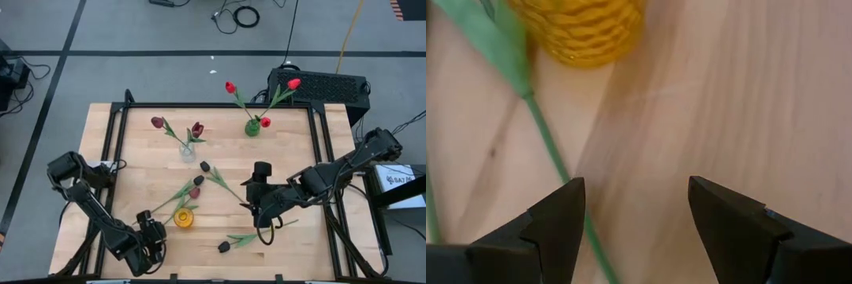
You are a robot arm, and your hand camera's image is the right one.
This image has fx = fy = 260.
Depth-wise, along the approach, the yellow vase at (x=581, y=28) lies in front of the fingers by 2 cm.
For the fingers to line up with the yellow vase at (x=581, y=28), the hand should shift 2 cm to the left.
